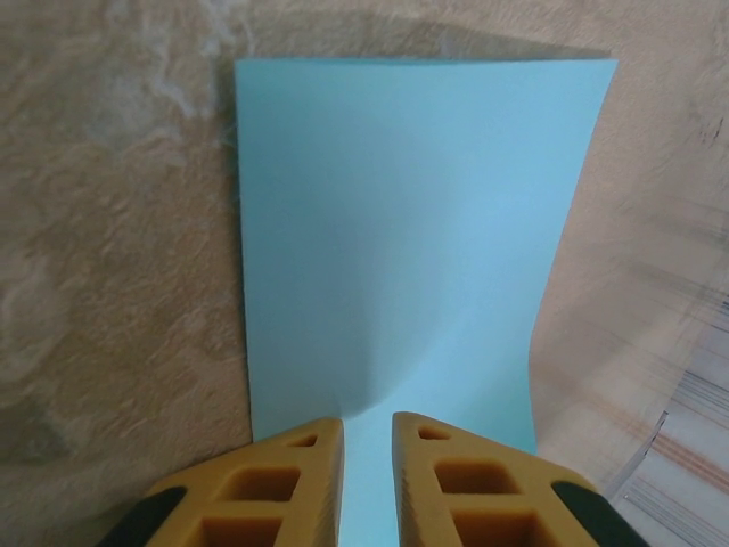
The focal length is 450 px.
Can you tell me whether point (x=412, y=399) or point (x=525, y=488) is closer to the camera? point (x=525, y=488)
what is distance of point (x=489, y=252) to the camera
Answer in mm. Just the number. 104
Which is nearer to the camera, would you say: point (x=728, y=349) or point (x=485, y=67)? point (x=485, y=67)
